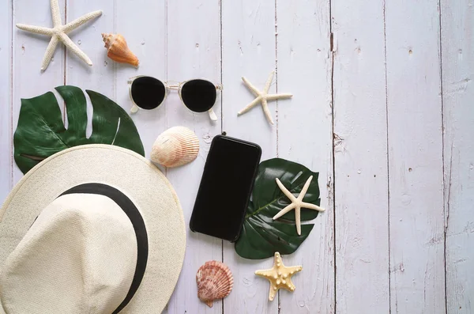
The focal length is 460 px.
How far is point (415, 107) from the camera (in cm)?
69.2
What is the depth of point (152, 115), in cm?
67.0
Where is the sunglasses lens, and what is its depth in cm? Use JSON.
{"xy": [198, 95], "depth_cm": 65.2}
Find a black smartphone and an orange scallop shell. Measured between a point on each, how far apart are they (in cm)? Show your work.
Black smartphone: at (225, 187), depth ≈ 65.6 cm
Orange scallop shell: at (213, 281), depth ≈ 65.5 cm
Gap across the image ≈ 13.5 cm
Depth gap = 65.6 - 65.5 = 0.1 cm
Total distance = √(gap across the image² + depth gap²) = √(13.5² + 0.1²) = 13.5 cm
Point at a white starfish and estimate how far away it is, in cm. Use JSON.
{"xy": [296, 203], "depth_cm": 65.9}
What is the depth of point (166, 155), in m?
0.634
